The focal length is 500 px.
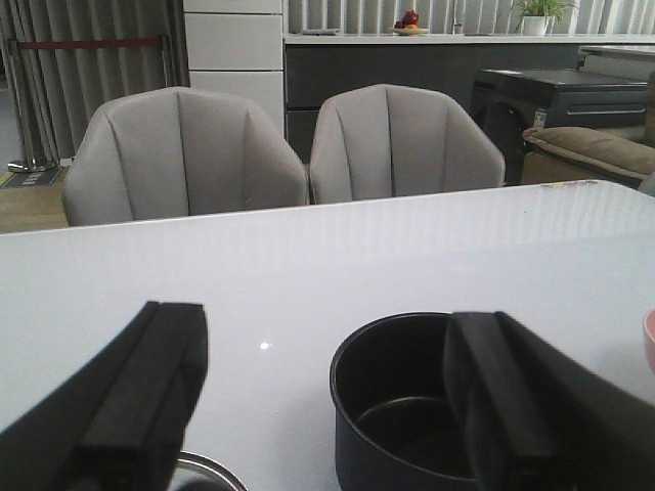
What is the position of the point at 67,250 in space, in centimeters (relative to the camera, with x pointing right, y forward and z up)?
(-37.7, 73.0, -3.9)

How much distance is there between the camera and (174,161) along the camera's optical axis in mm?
1104

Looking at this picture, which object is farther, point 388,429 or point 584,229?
point 584,229

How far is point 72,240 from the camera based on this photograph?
0.76 m

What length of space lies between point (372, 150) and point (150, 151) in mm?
508

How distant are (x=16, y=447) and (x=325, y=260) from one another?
652mm

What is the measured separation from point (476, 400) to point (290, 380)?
0.41 meters

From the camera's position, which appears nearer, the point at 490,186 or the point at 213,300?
the point at 213,300

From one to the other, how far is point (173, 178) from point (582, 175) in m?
1.30

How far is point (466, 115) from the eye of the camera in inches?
48.77

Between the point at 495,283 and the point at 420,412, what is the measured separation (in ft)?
0.90

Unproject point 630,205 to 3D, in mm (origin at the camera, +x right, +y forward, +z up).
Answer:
(567, 949, 33)

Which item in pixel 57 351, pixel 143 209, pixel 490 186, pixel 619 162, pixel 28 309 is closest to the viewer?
pixel 57 351

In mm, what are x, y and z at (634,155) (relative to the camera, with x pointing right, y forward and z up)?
(912, 1511, 199)

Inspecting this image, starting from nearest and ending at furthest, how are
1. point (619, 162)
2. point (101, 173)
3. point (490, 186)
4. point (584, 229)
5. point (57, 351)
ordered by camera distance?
point (57, 351), point (584, 229), point (101, 173), point (490, 186), point (619, 162)

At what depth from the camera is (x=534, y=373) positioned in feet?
0.28

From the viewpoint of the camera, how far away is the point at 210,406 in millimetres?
447

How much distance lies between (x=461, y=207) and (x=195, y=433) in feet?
2.13

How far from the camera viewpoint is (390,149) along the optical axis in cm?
125.5

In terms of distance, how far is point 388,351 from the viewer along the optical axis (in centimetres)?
43.2

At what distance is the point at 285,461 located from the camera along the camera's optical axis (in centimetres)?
39.4

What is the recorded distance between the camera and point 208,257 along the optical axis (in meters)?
0.72

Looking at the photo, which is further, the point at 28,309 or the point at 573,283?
the point at 573,283
